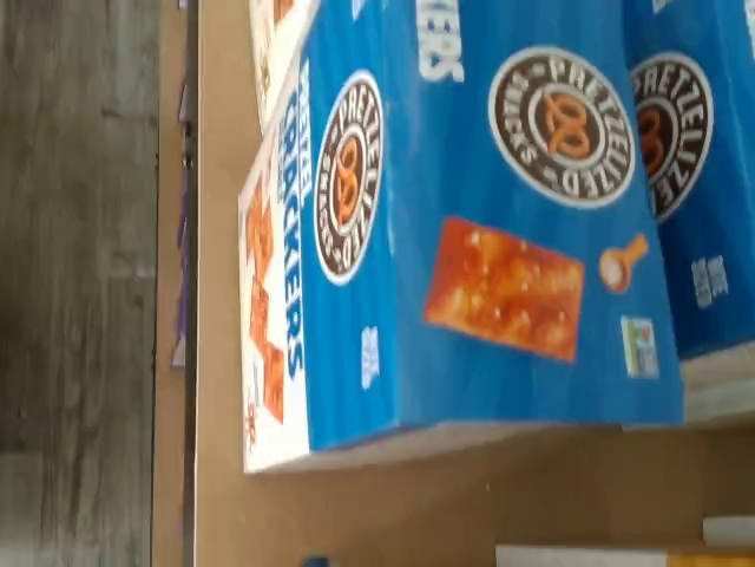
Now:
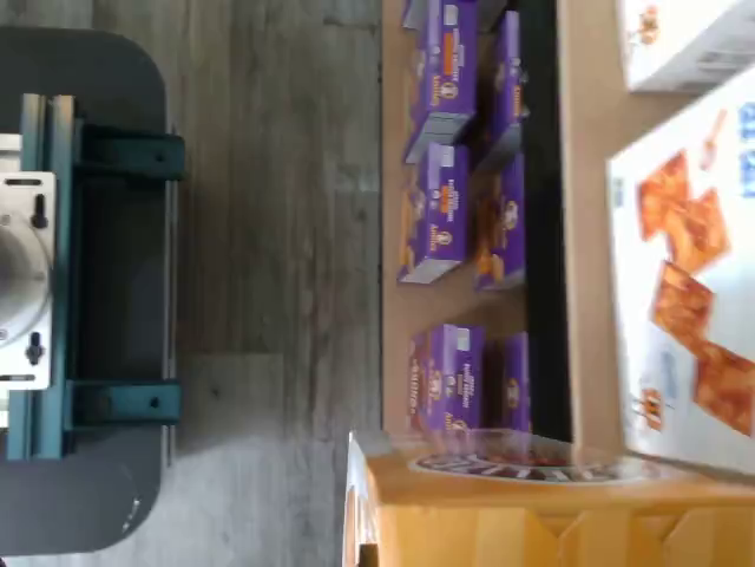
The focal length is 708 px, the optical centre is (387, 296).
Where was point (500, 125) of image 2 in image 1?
hidden
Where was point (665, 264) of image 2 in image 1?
[255, 279]
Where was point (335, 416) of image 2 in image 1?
[102, 516]
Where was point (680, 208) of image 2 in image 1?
[258, 226]
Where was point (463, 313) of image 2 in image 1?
hidden
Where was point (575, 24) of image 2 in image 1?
[210, 76]
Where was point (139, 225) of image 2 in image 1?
out of view
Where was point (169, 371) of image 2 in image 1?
out of view
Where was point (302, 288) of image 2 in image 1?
[68, 379]
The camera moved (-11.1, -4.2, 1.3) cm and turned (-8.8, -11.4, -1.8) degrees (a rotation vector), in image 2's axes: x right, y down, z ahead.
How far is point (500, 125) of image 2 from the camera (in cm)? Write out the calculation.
Match in image 1: hidden, so can't triangulate
Estimated depth ≈ 88.0 cm
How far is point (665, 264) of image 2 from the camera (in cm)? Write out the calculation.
Match in image 1: (255, 279)
Lens distortion: small
With the camera's turn undone = (255, 279) rotated by (8.8, 11.4, 1.8) degrees = (399, 168)
Parallax in x = 399 - 665 = -266 px
Pixels from centre = 399 - 387 = 12 px
Depth = (focal length · move right - pixels from centre · move ahead) / parallax = (708 · (-11.1) - 12 · 1.3) / (-266) = (-7858.8 - 15.6) / (-266) = -7874.4 / (-266) = 29.6 cm
